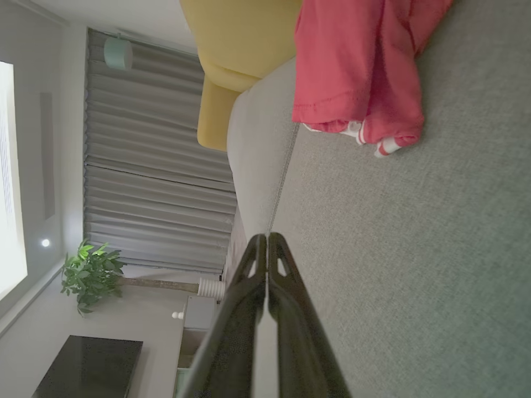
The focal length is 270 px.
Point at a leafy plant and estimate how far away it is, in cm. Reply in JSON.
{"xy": [93, 274], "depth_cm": 305.2}
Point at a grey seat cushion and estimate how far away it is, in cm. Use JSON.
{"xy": [452, 235], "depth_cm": 13.1}
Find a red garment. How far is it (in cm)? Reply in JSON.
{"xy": [361, 37], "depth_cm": 15.4}
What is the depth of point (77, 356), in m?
2.45
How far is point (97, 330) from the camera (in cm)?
287.7
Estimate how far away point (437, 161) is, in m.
0.14
